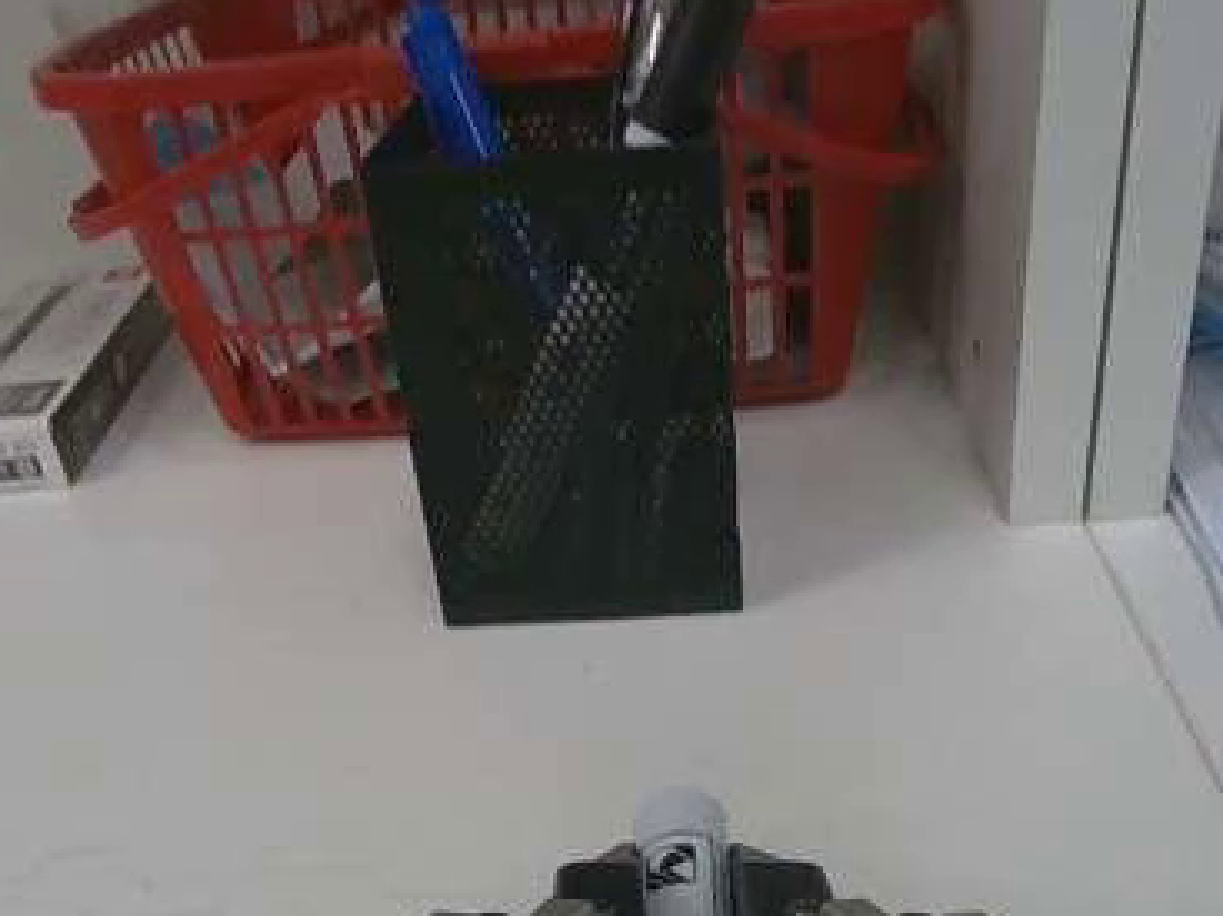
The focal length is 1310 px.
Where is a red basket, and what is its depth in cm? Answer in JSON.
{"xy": [231, 104], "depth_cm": 32.8}
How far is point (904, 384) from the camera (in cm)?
39.7
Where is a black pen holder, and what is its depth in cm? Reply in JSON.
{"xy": [551, 278], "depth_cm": 26.1}
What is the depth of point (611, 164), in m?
0.248
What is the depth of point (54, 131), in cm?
50.9
